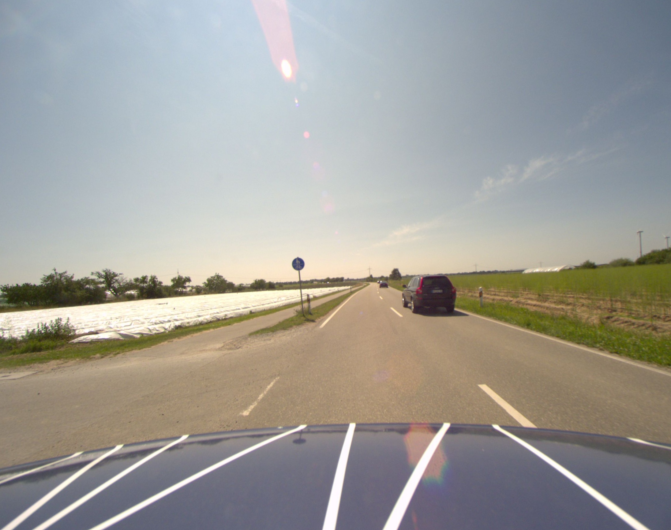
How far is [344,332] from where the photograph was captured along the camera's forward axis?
9.09 metres

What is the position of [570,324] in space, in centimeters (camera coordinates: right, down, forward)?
(771, 195, 849)

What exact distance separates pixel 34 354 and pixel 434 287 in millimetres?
13163

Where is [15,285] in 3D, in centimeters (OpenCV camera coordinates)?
(-6274, 434, 5923)

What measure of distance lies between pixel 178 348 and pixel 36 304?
7552 cm

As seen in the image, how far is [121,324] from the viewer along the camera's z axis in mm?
18938

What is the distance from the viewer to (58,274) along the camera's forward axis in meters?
64.7

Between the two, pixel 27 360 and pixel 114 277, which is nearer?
pixel 27 360

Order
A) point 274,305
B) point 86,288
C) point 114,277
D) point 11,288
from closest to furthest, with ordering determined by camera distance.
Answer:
1. point 274,305
2. point 11,288
3. point 86,288
4. point 114,277

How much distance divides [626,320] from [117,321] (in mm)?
28387

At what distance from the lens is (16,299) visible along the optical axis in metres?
56.9

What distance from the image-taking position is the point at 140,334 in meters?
12.9

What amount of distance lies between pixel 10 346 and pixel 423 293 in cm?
1470

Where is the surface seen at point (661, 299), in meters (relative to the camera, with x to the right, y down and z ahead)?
(11.51, 1.20, 8.99)

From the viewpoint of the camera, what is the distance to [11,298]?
56.4 meters

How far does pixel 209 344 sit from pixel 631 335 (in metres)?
13.3

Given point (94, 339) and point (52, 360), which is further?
point (94, 339)

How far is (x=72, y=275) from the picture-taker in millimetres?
66077

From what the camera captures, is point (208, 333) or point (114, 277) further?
point (114, 277)

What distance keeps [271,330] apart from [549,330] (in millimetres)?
9129

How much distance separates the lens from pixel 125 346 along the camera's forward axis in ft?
32.5

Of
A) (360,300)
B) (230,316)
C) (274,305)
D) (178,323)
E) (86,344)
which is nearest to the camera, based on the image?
(86,344)

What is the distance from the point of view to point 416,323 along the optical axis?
10338 millimetres
